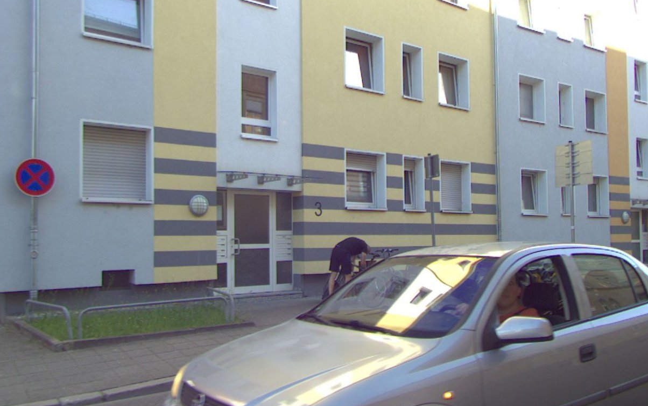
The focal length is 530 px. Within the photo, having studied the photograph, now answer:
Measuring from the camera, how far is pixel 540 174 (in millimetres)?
17088

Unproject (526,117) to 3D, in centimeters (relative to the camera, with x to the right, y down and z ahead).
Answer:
(619, -251, 1670)

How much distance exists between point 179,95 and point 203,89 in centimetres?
52

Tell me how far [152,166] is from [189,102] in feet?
4.69

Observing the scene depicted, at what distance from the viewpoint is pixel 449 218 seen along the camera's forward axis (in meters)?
14.5

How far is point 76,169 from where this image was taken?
892cm

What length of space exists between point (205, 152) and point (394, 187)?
5.12m

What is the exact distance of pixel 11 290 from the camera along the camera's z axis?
829 centimetres

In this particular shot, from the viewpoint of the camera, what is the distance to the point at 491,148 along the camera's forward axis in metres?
15.7

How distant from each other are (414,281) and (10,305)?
7.15 metres

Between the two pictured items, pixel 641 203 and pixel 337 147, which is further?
pixel 641 203

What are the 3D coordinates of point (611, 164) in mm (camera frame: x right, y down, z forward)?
(10046, -1277, 19161)

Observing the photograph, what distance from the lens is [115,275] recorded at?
9450 millimetres

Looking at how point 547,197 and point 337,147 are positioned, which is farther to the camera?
point 547,197

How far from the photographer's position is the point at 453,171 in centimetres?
1516

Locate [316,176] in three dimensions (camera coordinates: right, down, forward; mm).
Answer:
(-176, -578, 11895)

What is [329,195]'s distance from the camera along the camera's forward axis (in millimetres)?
12101

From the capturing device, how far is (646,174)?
20.6 metres

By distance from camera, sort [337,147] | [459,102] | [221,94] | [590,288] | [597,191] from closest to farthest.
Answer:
[590,288] < [221,94] < [337,147] < [459,102] < [597,191]

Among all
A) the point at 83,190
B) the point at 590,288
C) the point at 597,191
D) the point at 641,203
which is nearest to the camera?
the point at 590,288

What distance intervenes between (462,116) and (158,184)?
8.97 m

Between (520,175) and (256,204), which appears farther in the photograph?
(520,175)

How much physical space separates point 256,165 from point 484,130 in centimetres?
764
